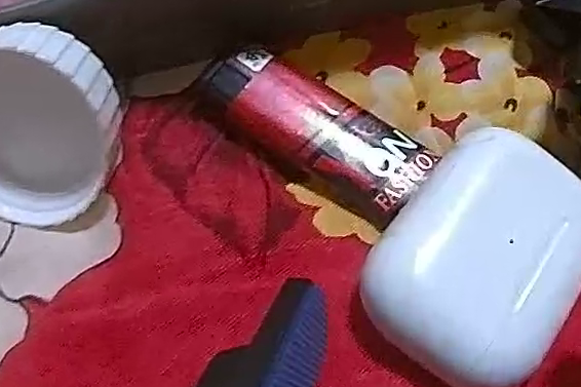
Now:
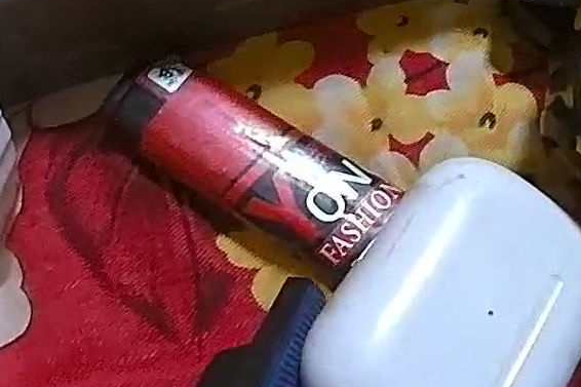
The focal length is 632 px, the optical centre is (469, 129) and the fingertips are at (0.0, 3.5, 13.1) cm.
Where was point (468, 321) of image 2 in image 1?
[493, 247]
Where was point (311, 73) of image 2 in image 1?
[368, 64]
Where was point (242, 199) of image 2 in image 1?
[312, 156]
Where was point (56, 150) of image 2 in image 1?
[151, 114]
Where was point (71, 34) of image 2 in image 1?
[166, 24]
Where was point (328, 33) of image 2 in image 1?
[382, 33]
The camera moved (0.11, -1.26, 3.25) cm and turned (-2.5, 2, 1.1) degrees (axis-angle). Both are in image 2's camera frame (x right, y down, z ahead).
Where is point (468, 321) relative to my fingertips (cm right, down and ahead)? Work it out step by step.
Same point in image 1: (493, 247)
Lens distortion: small
Without the rotation = (493, 247) rotated by (2.5, -2, -1.1) degrees = (473, 218)
Parallax in y = 218 - 321 = -103 px
Pixels from centre = 218 - 129 = 89 px
Depth = (focal length * move down - pixels from centre * move ahead) / parallax = (632 * (-1.26) - 89 * 3.25) / (-103) = (-796.32 - 289.25) / (-103) = -1085.57 / (-103) = 10.5 cm
Right of the camera = (x - centre x) * depth / focal length = (468 - 469) * 10.5 / 632 = 0.0 cm
Down from the camera = (y - centre y) * depth / focal length = (321 - 129) * 10.5 / 632 = 3.2 cm
Offset = (right, down, depth) - fingertips = (0.0, 3.2, 10.5) - (0.0, 3.5, 13.1) = (0.0, -0.3, -2.6) cm
If I closed now, would that point be between the fingertips? yes
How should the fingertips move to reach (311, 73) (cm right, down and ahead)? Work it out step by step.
Same point in image 1: (368, 64)
Lens distortion: small
Without the rotation = (368, 64) rotated by (2.5, -2, -1.1) degrees = (343, 38)
Parallax in y = 38 - 73 = -35 px
Pixels from centre = 38 - 129 = -91 px
Depth = (focal length * move down - pixels from centre * move ahead) / parallax = (632 * (-1.26) - (-91) * 3.25) / (-35) = (-796.32 - (-295.75)) / (-35) = -500.57 / (-35) = 14.3 cm
Right of the camera = (x - centre x) * depth / focal length = (311 - 469) * 14.3 / 632 = -3.6 cm
Down from the camera = (y - centre y) * depth / focal length = (73 - 129) * 14.3 / 632 = -1.3 cm
Offset = (right, down, depth) - fingertips = (-3.6, -1.3, 14.3) - (0.0, 3.5, 13.1) = (-3.6, -4.8, 1.2) cm
If I closed now, would that point be between the fingertips? no
